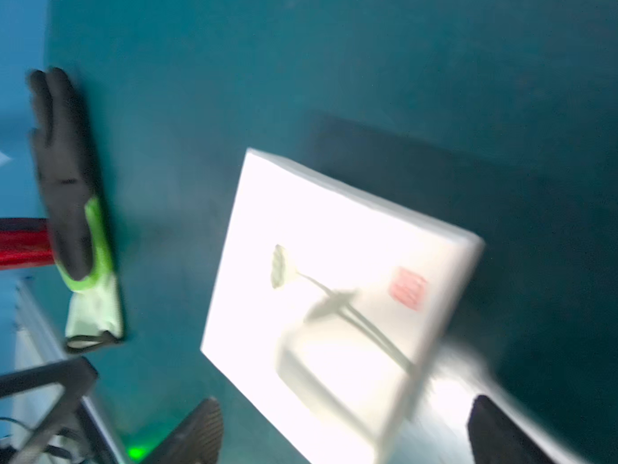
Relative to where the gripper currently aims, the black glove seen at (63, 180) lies 9.6 inches left and 0.9 inches up.
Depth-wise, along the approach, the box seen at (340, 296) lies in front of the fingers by 0.7 inches.
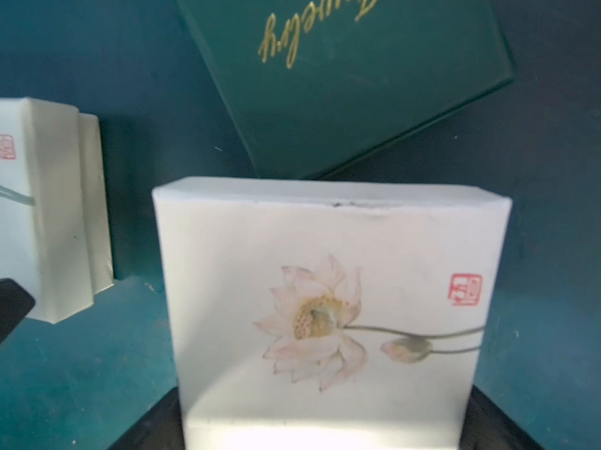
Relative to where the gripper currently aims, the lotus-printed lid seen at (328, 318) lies 0.1 inches right and 1.5 inches up.
